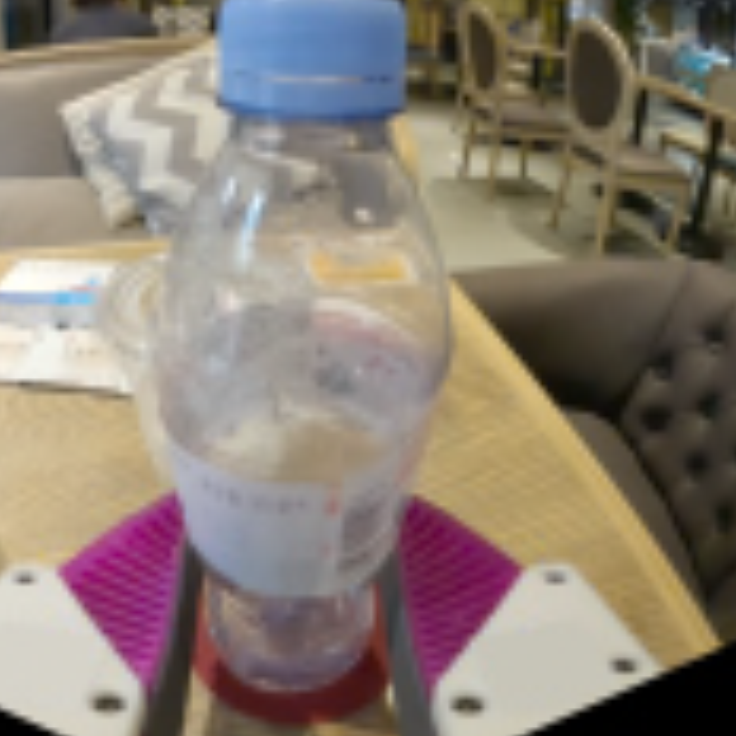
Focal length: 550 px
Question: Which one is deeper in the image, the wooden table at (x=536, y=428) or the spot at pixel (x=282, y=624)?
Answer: wooden table at (x=536, y=428)

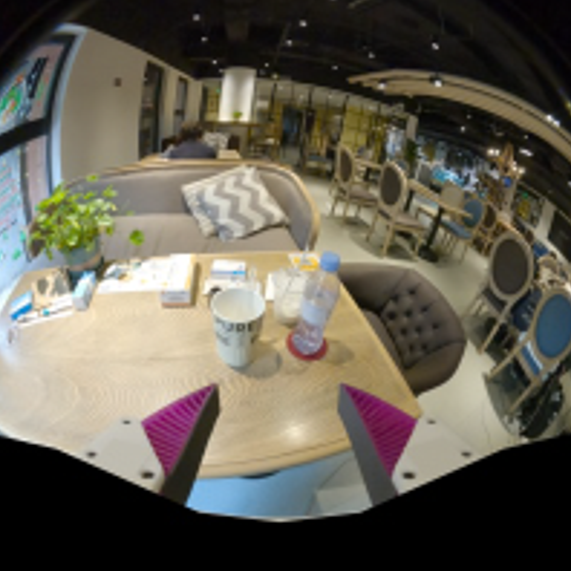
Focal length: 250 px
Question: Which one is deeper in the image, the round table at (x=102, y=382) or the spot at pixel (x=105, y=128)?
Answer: spot at pixel (x=105, y=128)

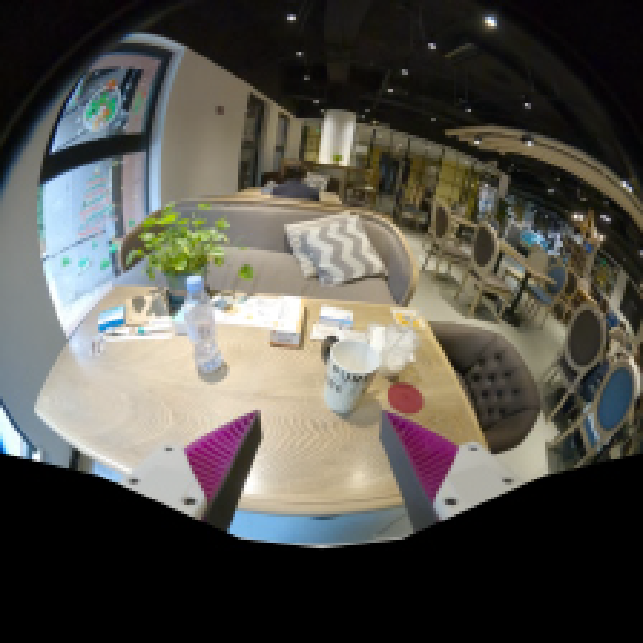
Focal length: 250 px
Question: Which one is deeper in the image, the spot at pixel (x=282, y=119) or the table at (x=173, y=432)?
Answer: spot at pixel (x=282, y=119)

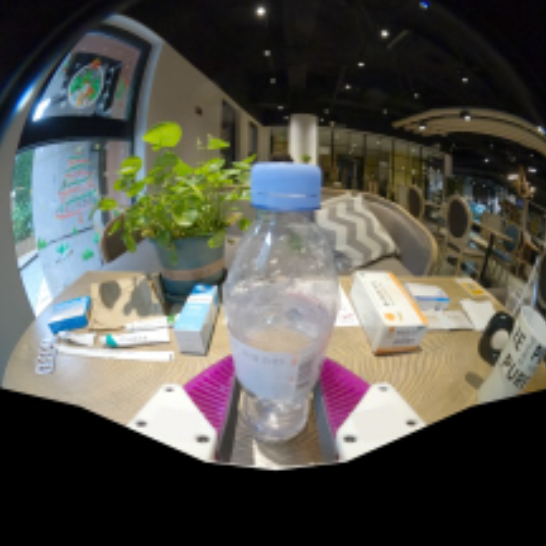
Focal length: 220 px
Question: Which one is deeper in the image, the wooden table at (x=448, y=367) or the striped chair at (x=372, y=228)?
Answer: striped chair

